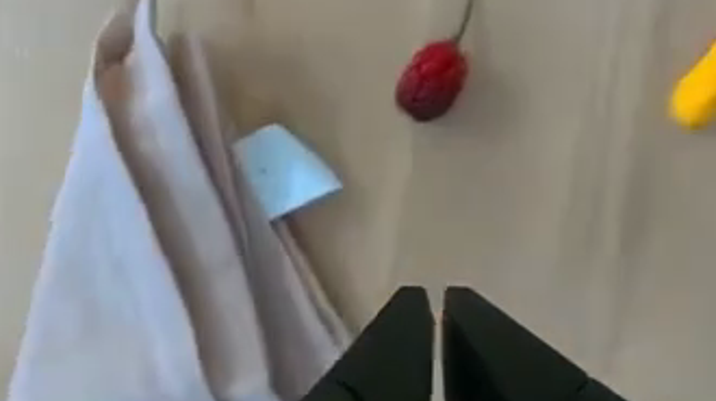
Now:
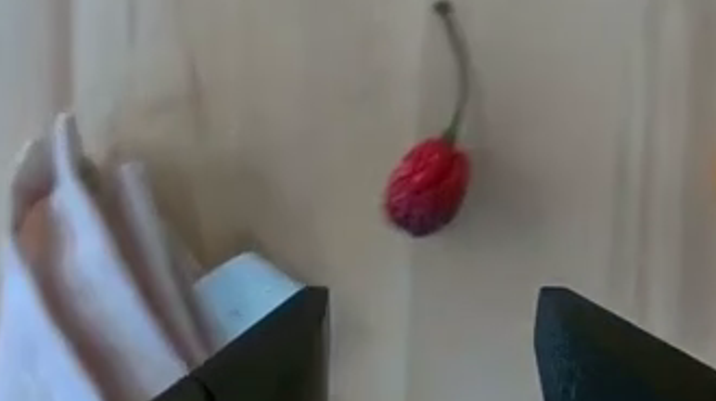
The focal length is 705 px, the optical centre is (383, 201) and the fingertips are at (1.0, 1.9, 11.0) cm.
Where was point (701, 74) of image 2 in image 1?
[663, 13]
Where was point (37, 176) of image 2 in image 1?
[120, 35]
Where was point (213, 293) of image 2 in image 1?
[247, 153]
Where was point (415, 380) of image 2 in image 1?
[405, 241]
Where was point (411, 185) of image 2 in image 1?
[418, 79]
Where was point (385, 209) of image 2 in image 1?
[395, 96]
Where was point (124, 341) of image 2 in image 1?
[175, 179]
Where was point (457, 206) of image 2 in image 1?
[453, 99]
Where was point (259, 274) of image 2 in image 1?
[285, 142]
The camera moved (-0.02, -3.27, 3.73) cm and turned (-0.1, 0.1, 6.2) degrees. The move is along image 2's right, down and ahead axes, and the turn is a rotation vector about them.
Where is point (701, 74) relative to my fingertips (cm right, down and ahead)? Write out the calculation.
Match in image 1: (663, 13)
Lens distortion: small
Corrected for the turn = (663, 13) rotated by (0.1, -0.1, -6.2) degrees = (640, -17)
Parallax in y = -17 - 74 = -91 px
Pixels from centre = -17 - 201 = -218 px
Depth = (focal length · move down - pixels from centre · move ahead) / parallax = (705 · (-3.27) - (-218) · 3.73) / (-91) = (-2305.35 - (-813.14)) / (-91) = -1492.21 / (-91) = 16.4 cm
Right of the camera = (x - centre x) · depth / focal length = (701 - 383) · 16.4 / 705 = 7.4 cm
Down from the camera = (y - centre y) · depth / focal length = (74 - 201) · 16.4 / 705 = -3.0 cm
Offset = (right, down, depth) - fingertips = (7.4, -3.0, 16.4) - (1.0, 1.9, 11.0) = (6.4, -4.9, 5.4) cm
Between the fingers? no
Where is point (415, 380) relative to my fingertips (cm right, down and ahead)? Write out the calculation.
Match in image 1: (405, 241)
Lens distortion: small
Corrected for the turn = (405, 241) rotated by (0.1, -0.1, -6.2) degrees = (408, 237)
Parallax in y = 237 - 380 = -143 px
Pixels from centre = 237 - 201 = 36 px
Depth = (focal length · move down - pixels from centre · move ahead) / parallax = (705 · (-3.27) - 36 · 3.73) / (-143) = (-2305.35 - 134.28) / (-143) = -2439.63 / (-143) = 17.1 cm
Right of the camera = (x - centre x) · depth / focal length = (415 - 383) · 17.1 / 705 = 0.8 cm
Down from the camera = (y - centre y) · depth / focal length = (380 - 201) · 17.1 / 705 = 4.3 cm
Offset = (right, down, depth) - fingertips = (0.8, 4.3, 17.1) - (1.0, 1.9, 11.0) = (-0.2, 2.4, 6.1) cm
Between the fingers? no
